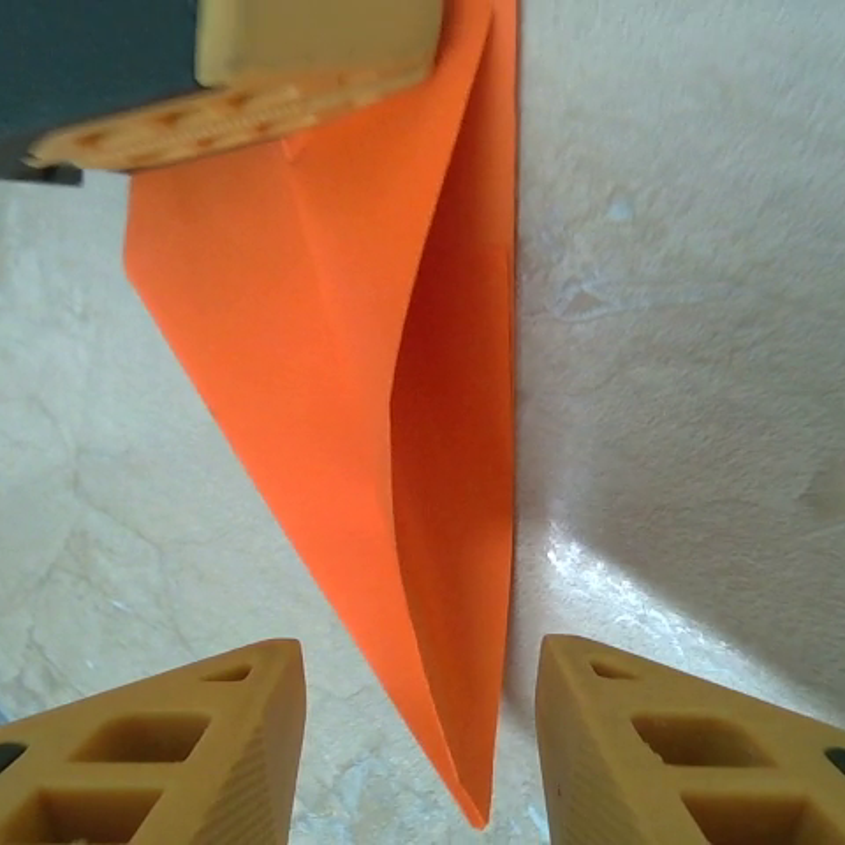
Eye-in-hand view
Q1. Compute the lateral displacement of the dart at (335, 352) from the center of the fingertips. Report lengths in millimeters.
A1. left: 17 millimeters

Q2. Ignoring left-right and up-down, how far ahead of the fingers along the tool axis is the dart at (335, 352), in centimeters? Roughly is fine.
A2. around 6 centimeters

